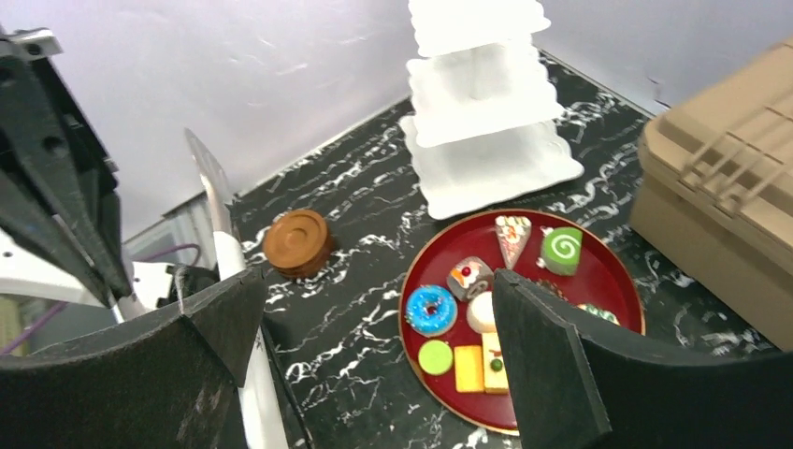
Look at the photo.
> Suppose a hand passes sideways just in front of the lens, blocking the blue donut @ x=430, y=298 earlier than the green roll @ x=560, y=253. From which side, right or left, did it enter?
left
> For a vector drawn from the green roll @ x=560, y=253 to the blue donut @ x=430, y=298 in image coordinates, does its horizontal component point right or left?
left
